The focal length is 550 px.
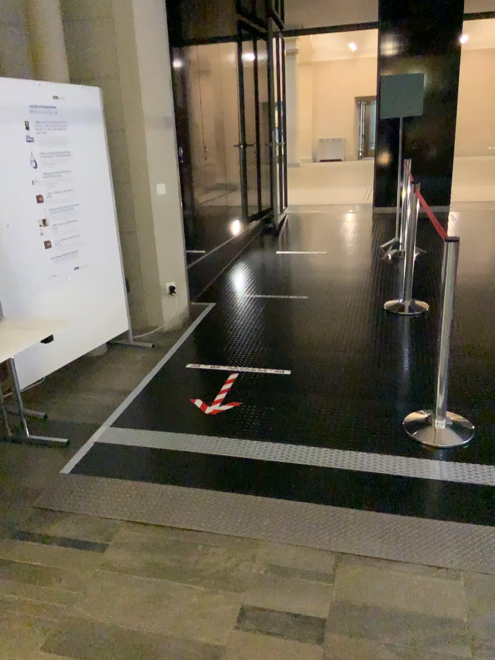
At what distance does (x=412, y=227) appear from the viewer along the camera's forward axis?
14.3ft

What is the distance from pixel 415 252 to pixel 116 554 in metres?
3.30

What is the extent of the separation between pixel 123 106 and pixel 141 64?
33cm

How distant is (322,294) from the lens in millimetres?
4961

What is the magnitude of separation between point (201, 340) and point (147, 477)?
5.69 ft

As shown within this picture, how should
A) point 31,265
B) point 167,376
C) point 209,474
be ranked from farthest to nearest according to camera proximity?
point 167,376
point 31,265
point 209,474

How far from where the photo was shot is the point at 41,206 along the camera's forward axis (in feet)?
11.1

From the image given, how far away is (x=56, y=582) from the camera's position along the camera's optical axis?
205cm

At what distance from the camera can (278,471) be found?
263cm

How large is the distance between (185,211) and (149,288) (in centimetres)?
78

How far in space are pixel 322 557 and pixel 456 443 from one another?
1.01m

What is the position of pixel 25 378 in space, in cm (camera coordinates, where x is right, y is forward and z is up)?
(-135, 335, -34)

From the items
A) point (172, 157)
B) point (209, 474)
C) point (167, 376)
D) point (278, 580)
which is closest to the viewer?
point (278, 580)

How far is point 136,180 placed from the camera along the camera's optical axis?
4.36 m

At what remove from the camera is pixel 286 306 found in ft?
15.6

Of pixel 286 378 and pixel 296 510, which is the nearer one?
pixel 296 510

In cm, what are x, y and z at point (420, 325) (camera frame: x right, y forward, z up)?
(132, 418, -2)

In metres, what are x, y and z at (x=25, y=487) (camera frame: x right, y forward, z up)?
(-1.06, 2.64, -0.79)

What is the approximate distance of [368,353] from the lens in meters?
3.76

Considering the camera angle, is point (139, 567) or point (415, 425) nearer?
point (139, 567)

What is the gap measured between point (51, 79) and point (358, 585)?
138 inches

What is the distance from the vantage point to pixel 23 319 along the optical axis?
3176 mm
